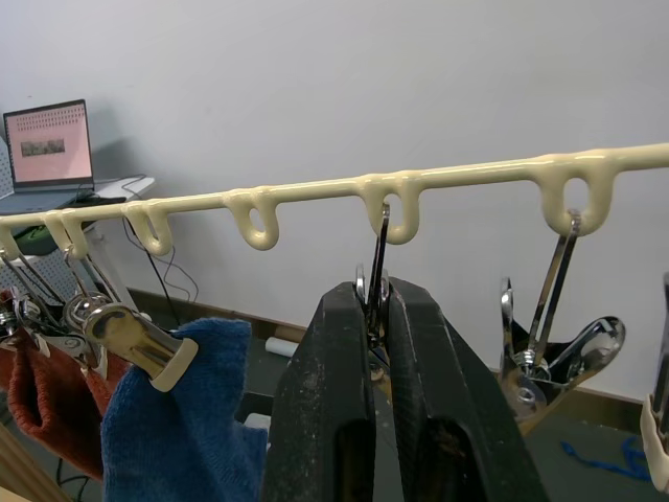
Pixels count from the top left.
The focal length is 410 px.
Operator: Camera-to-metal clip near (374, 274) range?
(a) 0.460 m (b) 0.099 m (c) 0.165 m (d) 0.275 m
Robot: (b) 0.099 m
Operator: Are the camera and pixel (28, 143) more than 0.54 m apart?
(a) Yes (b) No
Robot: (a) Yes
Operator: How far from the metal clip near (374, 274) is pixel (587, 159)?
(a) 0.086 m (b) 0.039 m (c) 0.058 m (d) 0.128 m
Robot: (c) 0.058 m
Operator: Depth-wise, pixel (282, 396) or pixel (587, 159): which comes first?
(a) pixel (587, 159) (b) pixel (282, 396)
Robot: (b) pixel (282, 396)
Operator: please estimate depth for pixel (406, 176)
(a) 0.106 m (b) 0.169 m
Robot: (a) 0.106 m
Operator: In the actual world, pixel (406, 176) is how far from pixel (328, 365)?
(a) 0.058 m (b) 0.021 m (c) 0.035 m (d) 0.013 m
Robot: (a) 0.058 m
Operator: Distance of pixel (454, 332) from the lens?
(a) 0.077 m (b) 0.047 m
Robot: (a) 0.077 m
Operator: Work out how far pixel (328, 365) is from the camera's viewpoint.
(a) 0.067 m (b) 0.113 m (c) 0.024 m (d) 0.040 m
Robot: (a) 0.067 m
